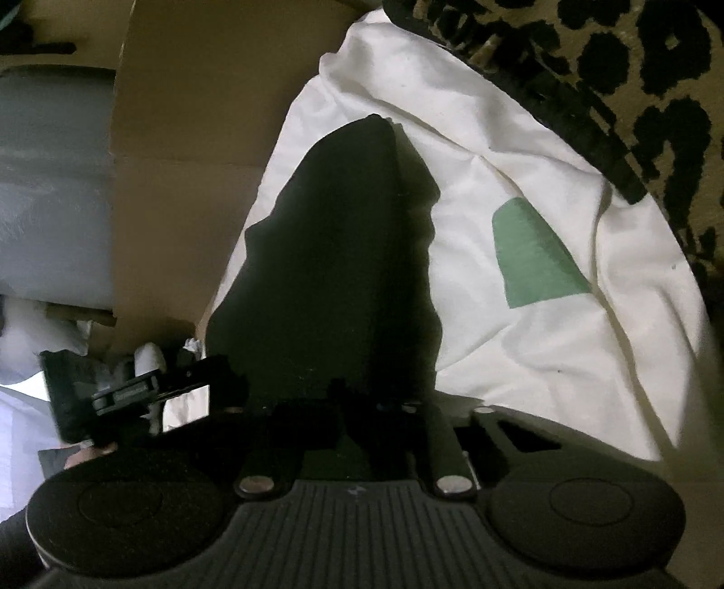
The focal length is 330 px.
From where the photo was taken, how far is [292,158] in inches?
11.57

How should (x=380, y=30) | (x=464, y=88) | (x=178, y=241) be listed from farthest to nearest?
(x=178, y=241) → (x=380, y=30) → (x=464, y=88)

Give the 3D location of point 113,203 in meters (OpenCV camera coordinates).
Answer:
(-0.343, -0.143, 0.367)

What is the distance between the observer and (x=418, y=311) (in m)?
0.149

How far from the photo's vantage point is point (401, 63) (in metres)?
0.164

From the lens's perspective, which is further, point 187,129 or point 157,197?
point 157,197

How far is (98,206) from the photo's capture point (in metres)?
0.437

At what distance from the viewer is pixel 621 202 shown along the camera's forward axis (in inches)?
3.23

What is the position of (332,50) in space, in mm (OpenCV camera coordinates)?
(-24, -246, 257)

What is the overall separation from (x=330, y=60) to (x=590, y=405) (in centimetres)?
27.4

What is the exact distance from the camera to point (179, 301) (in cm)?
65.6

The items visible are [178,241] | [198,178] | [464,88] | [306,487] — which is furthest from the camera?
[178,241]

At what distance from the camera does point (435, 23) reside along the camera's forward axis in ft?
0.280

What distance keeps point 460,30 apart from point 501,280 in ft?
0.306

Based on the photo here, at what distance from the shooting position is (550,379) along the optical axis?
0.102m

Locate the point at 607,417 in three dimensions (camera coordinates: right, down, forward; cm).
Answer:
(8.1, 3.6, 8.3)

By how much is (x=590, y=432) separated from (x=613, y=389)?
0.016 meters

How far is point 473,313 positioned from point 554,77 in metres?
0.096

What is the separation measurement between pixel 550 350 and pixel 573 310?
0.054 feet

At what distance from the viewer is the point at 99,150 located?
36.8 cm

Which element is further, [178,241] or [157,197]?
[178,241]

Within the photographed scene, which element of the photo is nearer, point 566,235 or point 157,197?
point 566,235

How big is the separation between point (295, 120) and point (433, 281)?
231 mm
